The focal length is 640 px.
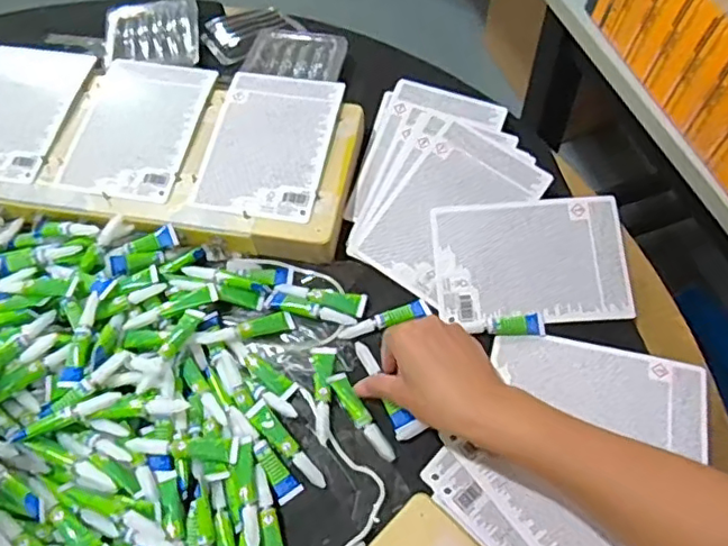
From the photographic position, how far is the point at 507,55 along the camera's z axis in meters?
1.75

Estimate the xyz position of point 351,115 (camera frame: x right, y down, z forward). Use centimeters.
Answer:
(-1.3, -15.5, 63.3)

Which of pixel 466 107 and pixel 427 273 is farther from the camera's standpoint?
pixel 466 107

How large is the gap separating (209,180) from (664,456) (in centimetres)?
43.7

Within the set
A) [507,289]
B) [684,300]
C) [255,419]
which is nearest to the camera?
[255,419]

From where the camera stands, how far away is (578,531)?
1.493 feet

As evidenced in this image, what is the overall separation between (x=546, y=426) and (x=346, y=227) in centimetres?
27.7

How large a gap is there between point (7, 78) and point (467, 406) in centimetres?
57.9

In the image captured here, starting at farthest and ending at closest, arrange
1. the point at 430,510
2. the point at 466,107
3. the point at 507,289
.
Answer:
the point at 466,107 → the point at 507,289 → the point at 430,510

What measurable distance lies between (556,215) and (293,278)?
0.25 metres

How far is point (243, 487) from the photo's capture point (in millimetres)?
484

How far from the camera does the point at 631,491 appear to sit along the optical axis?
0.38 meters

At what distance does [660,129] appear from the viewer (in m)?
0.67

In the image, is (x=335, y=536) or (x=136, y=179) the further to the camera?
(x=136, y=179)

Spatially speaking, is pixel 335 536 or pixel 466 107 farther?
pixel 466 107

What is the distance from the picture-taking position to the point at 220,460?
49.5cm

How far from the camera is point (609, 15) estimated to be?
0.72 metres

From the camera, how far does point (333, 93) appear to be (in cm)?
63.8

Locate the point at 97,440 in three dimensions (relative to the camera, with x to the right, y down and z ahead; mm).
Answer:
(-205, 129, 494)

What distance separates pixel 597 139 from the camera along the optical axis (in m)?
1.54

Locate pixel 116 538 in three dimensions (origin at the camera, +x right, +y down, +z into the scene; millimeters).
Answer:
(-177, 190, 459)

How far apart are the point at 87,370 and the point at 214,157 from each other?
225mm

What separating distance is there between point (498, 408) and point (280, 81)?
40.6 centimetres
